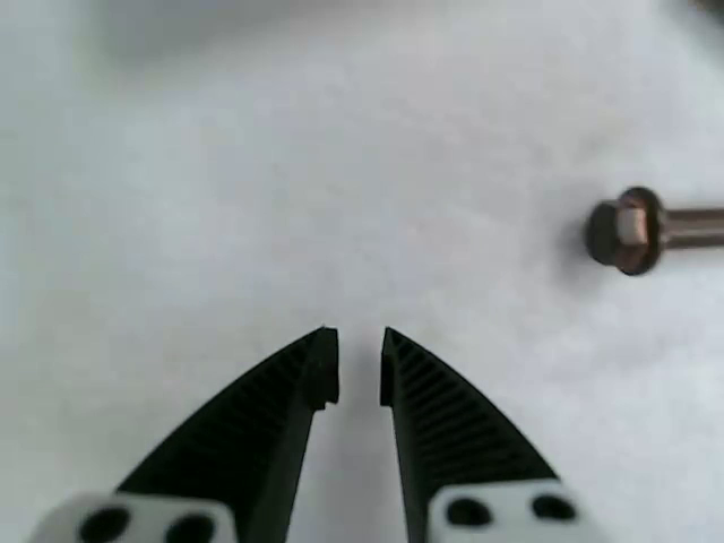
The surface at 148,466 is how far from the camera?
8.8 centimeters.

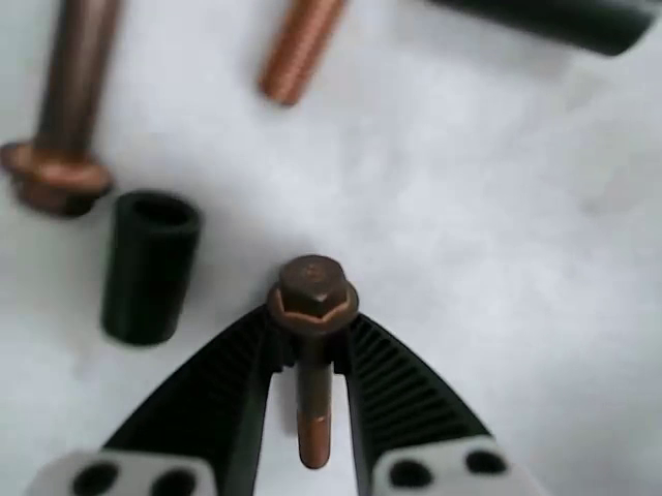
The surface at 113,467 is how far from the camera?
7.6 centimeters.

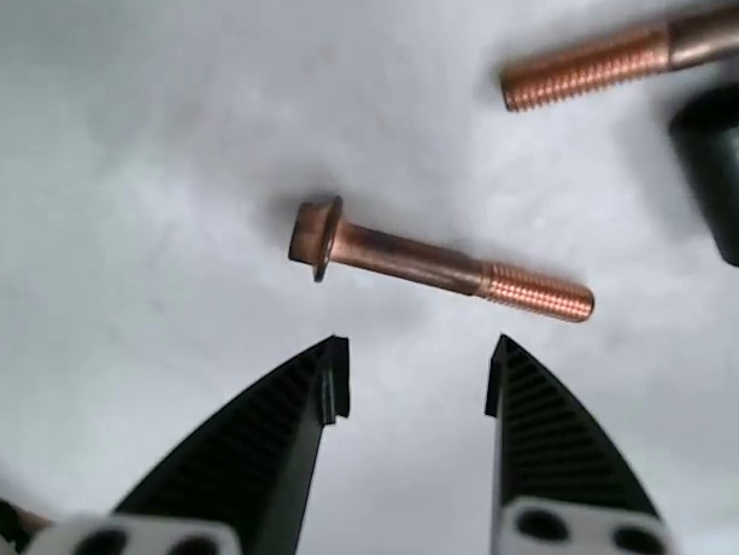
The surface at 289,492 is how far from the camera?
9.5 centimeters.

